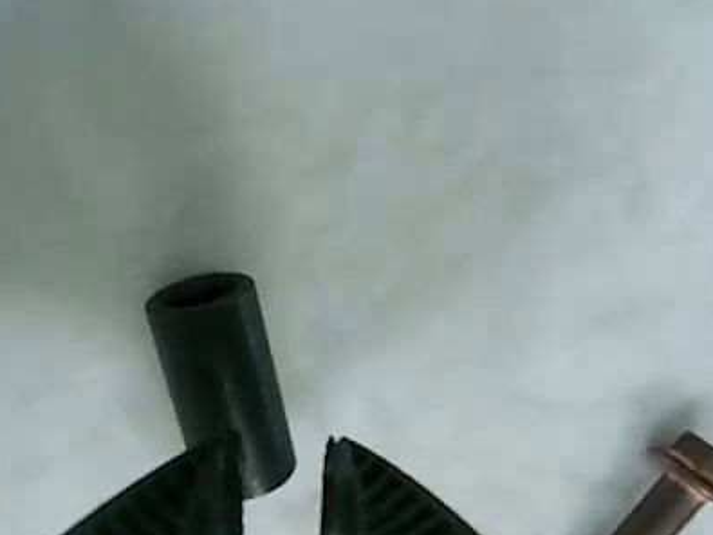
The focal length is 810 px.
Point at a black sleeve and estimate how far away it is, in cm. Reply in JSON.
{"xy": [221, 367], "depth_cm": 13.0}
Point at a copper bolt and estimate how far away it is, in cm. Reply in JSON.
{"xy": [641, 530], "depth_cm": 18.3}
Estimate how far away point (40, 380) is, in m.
0.13
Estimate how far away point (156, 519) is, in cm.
11.0
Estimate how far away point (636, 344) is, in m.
0.18
